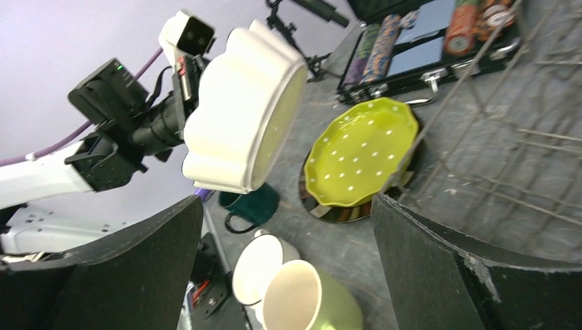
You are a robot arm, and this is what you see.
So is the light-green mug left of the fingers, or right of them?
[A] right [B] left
[A]

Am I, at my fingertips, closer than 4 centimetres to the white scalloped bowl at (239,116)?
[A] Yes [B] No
[B]

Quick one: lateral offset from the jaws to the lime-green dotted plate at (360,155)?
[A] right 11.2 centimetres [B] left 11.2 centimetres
[A]

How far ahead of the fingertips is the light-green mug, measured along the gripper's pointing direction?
1.7 centimetres

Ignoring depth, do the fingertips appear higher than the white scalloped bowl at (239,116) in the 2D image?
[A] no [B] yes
[A]

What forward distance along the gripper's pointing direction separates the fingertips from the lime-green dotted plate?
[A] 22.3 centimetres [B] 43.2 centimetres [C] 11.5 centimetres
[A]

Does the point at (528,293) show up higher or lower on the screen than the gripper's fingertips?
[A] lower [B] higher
[A]

